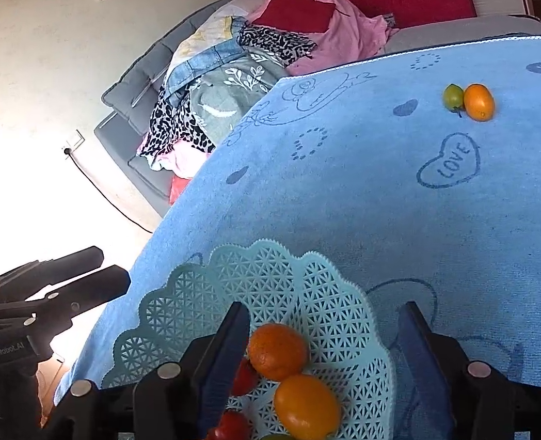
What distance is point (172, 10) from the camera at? 191 centimetres
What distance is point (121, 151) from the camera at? 166 centimetres
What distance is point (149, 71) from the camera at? 163 centimetres
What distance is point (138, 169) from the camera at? 167 centimetres
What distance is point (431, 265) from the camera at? 20 centimetres
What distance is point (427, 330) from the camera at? 9 centimetres
